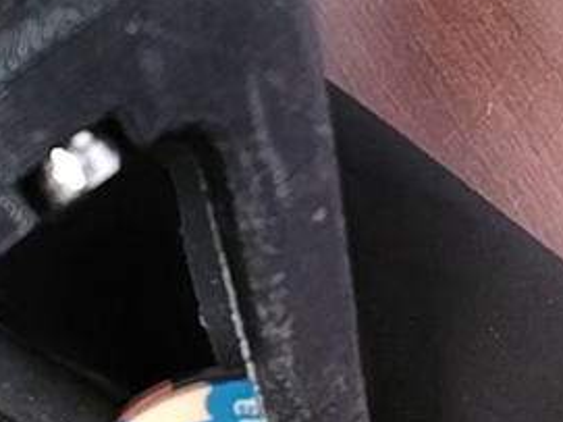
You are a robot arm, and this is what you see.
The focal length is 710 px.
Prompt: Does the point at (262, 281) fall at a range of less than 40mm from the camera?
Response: No.

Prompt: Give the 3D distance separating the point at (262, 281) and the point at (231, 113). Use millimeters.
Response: approx 15mm

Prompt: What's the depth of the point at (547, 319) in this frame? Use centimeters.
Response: Maybe 13.0cm.

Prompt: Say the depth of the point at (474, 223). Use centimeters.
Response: Around 14.0cm.

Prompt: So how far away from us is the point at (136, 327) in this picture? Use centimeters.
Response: Roughly 12.1cm from the viewpoint.

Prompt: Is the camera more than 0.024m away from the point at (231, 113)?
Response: Yes.

